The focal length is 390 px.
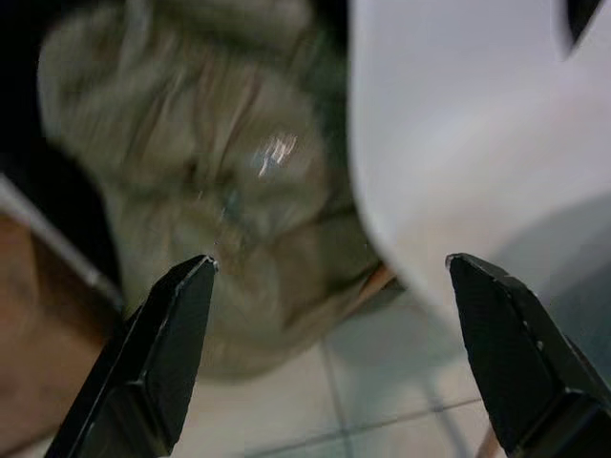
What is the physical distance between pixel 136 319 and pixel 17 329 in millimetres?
438

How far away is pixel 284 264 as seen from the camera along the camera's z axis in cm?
46.4

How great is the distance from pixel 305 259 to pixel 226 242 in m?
0.10

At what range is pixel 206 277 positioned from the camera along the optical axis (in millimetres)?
105

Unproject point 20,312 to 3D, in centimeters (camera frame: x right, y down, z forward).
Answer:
(-29.4, 8.8, 40.6)

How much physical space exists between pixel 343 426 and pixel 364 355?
138 millimetres

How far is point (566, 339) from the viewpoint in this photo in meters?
0.07

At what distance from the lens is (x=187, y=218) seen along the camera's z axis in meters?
0.45

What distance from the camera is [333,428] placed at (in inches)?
28.75

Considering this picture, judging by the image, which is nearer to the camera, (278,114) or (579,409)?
(579,409)

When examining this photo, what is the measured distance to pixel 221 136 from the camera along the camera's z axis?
0.37 metres

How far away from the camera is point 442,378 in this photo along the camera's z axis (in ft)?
2.52

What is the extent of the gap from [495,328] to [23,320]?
18.63 inches

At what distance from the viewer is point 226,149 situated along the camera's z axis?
37.5 centimetres

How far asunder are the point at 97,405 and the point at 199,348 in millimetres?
34

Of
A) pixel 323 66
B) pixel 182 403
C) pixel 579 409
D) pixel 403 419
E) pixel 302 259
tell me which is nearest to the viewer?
pixel 579 409

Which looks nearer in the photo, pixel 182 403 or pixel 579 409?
pixel 579 409

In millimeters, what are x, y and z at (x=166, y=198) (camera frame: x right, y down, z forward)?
(-154, -31, 435)

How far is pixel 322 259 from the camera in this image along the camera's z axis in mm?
474

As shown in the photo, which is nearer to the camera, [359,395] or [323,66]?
[323,66]

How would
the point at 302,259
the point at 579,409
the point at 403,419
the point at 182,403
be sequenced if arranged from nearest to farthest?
the point at 579,409 < the point at 182,403 < the point at 302,259 < the point at 403,419

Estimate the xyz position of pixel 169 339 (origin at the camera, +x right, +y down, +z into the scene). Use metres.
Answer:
(-0.027, 0.022, 0.077)

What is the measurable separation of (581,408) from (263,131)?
35.4 cm
